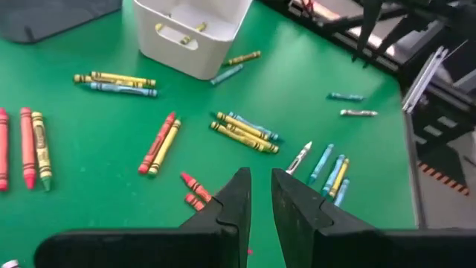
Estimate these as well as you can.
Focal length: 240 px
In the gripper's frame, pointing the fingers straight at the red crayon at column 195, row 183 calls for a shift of 6 centimeters to the left and 9 centimeters down.
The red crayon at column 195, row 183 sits 17 centimeters from the gripper's fingertips.
